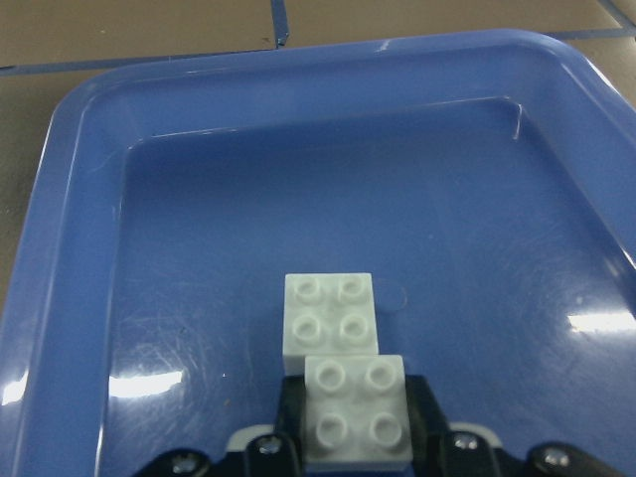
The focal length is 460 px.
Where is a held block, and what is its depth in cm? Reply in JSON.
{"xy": [356, 408], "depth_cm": 14.0}
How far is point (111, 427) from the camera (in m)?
0.157
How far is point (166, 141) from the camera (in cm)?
24.3
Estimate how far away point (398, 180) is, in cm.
22.6
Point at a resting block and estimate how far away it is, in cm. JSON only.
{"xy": [329, 312], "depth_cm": 16.1}
